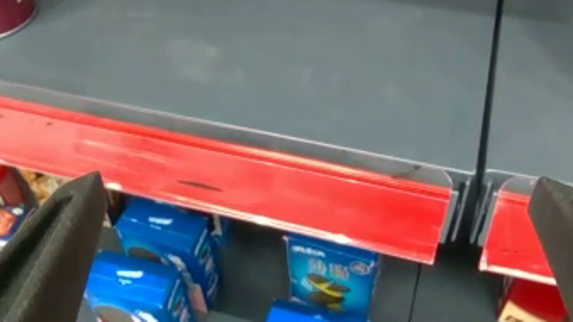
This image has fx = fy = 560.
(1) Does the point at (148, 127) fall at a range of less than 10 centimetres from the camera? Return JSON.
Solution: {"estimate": false}
